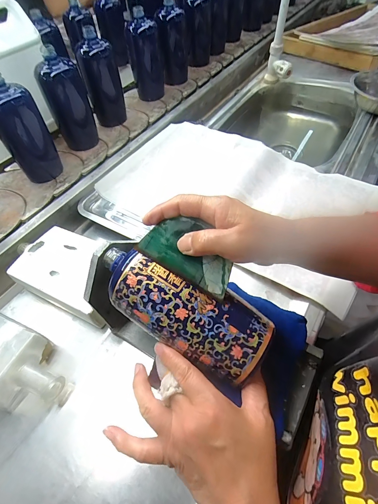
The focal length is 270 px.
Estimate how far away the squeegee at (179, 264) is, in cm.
25.8
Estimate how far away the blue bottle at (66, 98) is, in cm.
58.4
